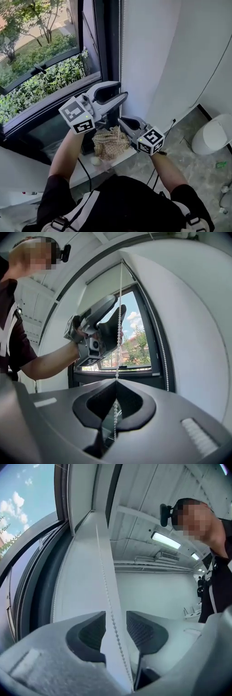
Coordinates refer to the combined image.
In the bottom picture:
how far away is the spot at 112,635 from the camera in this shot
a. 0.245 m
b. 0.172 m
b. 0.172 m
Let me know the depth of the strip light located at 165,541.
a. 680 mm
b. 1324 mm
b. 1324 mm
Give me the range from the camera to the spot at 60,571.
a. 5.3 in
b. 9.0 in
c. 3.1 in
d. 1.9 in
b. 9.0 in
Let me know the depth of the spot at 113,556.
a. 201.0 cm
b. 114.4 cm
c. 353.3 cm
a. 201.0 cm
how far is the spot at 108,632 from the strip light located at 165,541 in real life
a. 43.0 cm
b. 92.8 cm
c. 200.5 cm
c. 200.5 cm
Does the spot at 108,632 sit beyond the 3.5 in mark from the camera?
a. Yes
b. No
a. Yes
